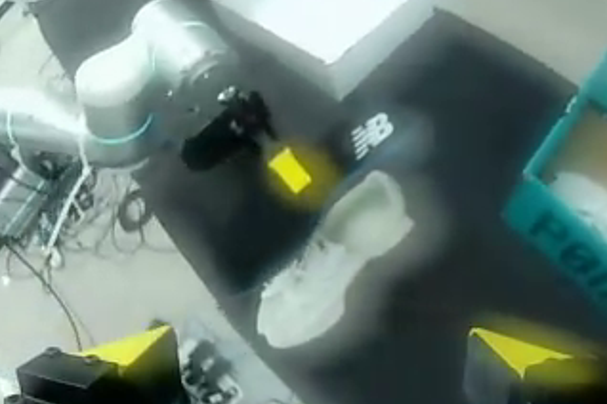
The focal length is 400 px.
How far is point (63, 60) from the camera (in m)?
1.038
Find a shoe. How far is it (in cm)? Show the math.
Position in the image: (367, 222)
Opposite edges: (269, 343), (399, 188)
Apparent size = √((399 - 269)² + (343 - 188)²) = 202 px
Real size ≈ 28.0 cm
Depth = focal length × real size / apparent size = 400 × 28.0 / 202 = 55.4 cm
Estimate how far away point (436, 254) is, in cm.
58.1
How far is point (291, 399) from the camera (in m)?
1.129
